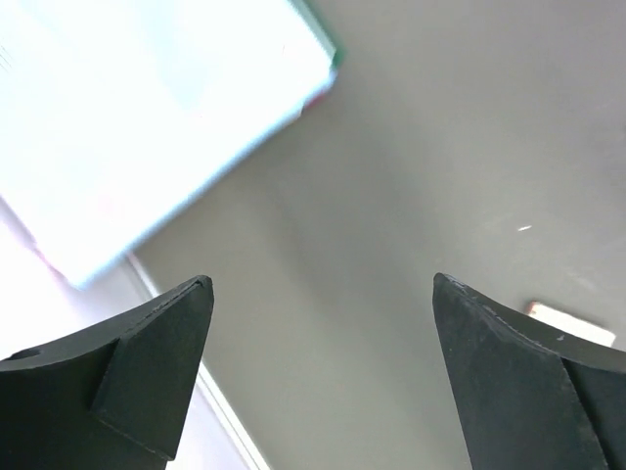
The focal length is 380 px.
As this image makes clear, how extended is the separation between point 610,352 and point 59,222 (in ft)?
1.441

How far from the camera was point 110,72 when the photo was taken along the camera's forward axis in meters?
0.325

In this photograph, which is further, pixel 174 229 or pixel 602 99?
pixel 174 229

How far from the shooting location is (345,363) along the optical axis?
0.350m

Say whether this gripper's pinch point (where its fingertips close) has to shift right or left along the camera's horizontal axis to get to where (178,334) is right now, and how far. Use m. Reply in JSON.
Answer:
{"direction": "left", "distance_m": 0.044}

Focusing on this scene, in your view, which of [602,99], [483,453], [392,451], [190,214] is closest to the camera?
[483,453]

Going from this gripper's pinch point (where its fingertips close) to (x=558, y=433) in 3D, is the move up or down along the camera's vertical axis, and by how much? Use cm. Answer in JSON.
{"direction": "down", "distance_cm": 1.7}

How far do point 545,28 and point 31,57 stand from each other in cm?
42.3

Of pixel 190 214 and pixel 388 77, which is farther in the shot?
pixel 190 214

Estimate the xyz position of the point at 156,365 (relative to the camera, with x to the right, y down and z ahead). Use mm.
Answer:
(-43, 35, 102)

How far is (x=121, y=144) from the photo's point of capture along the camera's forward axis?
34.4 centimetres

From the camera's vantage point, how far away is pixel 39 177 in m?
0.369

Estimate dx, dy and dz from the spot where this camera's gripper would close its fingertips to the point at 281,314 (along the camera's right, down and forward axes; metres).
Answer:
(-0.036, 0.056, 0.215)

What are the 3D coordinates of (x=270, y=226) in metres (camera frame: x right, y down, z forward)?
(-0.044, -0.008, 0.357)

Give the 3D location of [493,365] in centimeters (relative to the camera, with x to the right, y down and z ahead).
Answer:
(4.4, 3.3, 9.5)

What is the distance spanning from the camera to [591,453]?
64 mm

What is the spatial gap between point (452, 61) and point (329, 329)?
0.247 metres

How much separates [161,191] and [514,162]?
0.299m

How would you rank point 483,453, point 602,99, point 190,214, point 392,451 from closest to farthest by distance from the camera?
point 483,453 → point 602,99 → point 392,451 → point 190,214

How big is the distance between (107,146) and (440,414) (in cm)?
38.2

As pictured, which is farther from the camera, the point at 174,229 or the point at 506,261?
the point at 174,229

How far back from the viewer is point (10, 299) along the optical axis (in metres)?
0.341

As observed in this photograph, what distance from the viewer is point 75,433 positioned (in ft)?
0.230

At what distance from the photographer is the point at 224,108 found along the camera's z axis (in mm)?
315

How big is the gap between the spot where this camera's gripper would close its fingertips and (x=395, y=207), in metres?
0.188

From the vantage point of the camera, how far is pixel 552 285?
29.1 cm

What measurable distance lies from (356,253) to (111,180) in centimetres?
23.7
